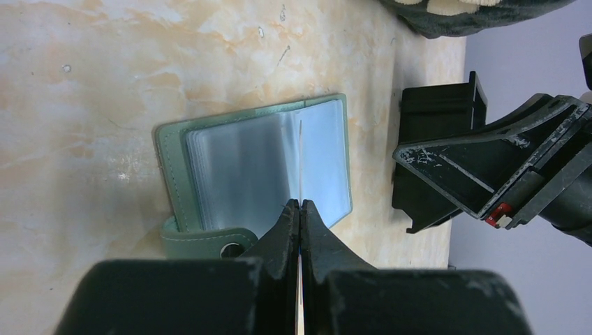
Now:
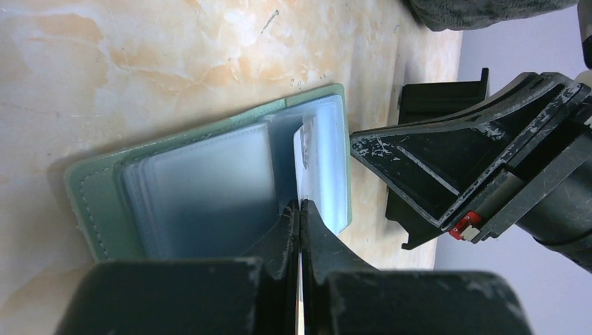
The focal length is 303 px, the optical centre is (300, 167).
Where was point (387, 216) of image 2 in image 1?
[393, 206]
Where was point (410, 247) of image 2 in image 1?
[413, 231]
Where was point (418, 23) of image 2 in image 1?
[414, 33]
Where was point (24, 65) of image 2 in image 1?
[143, 106]
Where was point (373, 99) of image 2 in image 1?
[373, 104]
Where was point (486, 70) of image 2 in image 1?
[473, 73]
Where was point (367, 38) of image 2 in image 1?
[365, 54]
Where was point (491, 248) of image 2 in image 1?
[505, 237]
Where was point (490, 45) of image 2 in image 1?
[495, 42]
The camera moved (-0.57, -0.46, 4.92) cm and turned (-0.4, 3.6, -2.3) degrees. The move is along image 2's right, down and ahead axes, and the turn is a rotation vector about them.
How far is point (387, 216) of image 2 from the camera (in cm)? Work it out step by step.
Match in image 1: (393, 206)
Lens distortion: small
Corrected for the turn = (393, 206) rotated by (0.4, -3.6, 2.3) degrees = (371, 206)
Parallax in x = 371 − 387 = -16 px
Pixels from centre = 371 − 300 = 71 px
Depth = (focal length × move right − pixels from centre × move ahead) / parallax = (303 × (-0.57) − 71 × 4.92) / (-16) = (-172.71 − 349.32) / (-16) = -522.03 / (-16) = 32.6 cm
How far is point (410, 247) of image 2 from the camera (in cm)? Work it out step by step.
Match in image 1: (413, 231)
Lens distortion: small
Corrected for the turn = (413, 231) rotated by (0.4, -3.6, 2.3) degrees = (389, 231)
Parallax in x = 389 − 410 = -21 px
Pixels from centre = 389 − 300 = 89 px
Depth = (focal length × move right − pixels from centre × move ahead) / parallax = (303 × (-0.57) − 89 × 4.92) / (-21) = (-172.71 − 437.88) / (-21) = -610.59 / (-21) = 29.1 cm
